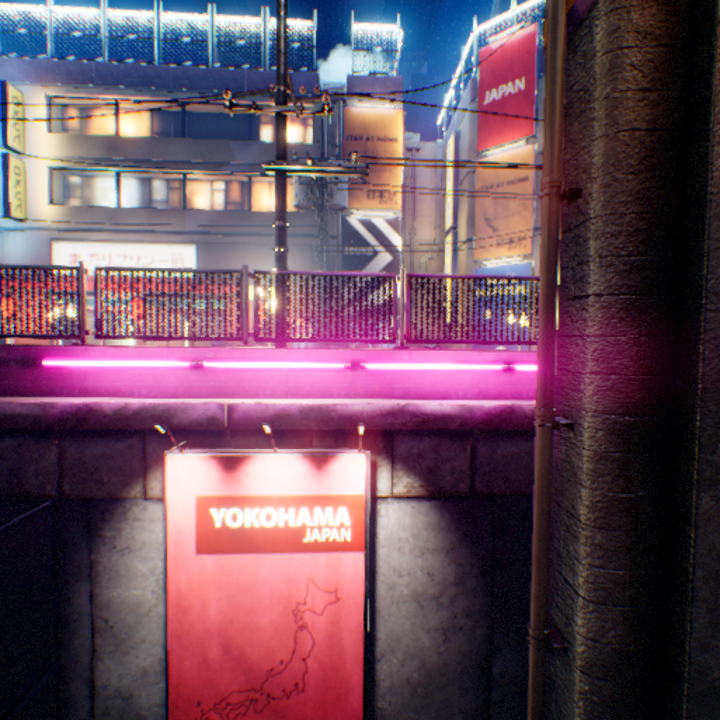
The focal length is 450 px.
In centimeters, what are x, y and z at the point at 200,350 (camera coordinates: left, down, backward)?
(242, -14, -699)

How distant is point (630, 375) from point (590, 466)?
3.36ft

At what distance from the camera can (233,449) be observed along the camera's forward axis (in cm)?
611

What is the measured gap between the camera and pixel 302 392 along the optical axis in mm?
7027

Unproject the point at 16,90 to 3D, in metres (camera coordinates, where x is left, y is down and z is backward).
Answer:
(13.96, -10.98, -19.14)

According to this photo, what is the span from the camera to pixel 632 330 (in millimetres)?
4382

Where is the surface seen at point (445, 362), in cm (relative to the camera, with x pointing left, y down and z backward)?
(-137, 5, -704)

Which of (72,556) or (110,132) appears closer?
(72,556)

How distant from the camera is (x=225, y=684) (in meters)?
6.17

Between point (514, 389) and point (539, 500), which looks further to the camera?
point (514, 389)

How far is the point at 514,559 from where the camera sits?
6836 millimetres

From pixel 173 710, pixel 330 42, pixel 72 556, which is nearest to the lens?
pixel 173 710

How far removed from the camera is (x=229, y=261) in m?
20.3

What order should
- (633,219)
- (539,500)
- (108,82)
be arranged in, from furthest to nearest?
(108,82)
(539,500)
(633,219)

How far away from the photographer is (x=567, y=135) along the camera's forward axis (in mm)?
5084

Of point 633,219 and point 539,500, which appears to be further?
point 539,500

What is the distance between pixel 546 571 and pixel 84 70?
2485cm

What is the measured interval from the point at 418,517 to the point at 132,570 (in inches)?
170

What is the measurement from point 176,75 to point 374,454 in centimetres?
2045

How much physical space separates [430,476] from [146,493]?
13.8ft

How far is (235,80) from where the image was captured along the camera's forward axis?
1976 cm

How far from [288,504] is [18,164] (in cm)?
2110

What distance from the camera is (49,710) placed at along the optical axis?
21.3 feet
